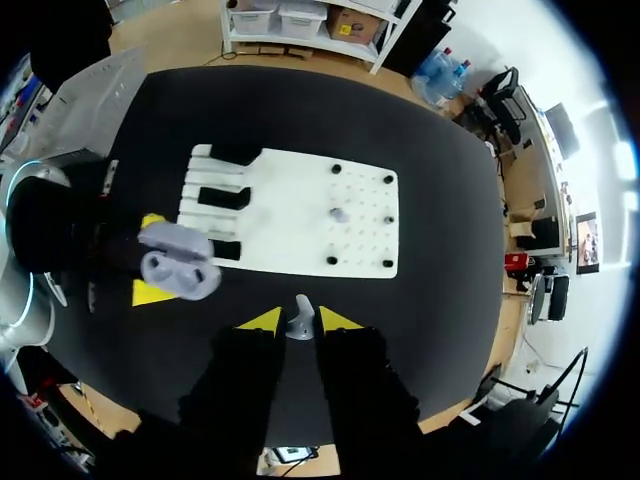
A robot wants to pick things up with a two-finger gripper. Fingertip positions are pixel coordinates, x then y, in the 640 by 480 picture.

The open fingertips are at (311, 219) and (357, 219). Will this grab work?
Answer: Yes

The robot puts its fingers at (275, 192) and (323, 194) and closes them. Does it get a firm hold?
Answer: No

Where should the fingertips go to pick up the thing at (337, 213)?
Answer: [[325, 206], [347, 228]]

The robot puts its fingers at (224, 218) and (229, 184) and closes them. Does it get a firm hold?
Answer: Yes

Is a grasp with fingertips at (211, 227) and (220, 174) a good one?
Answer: Yes

